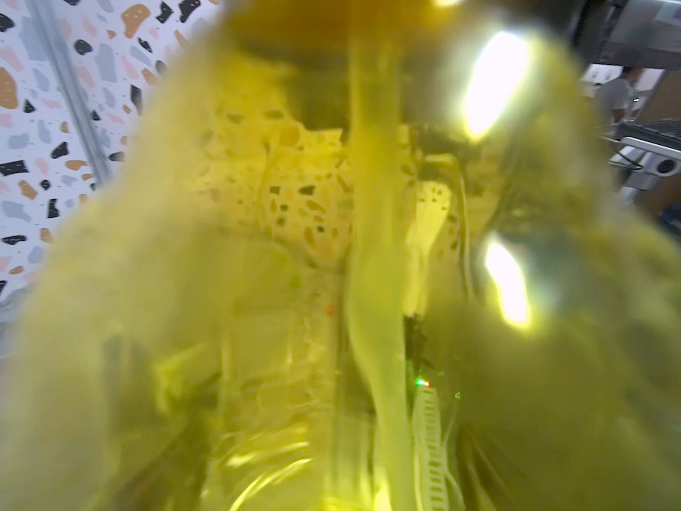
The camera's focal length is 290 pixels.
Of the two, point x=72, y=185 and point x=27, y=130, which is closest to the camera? point x=27, y=130
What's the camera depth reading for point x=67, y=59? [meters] about 0.663 meters
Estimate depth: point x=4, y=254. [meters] about 0.586 meters
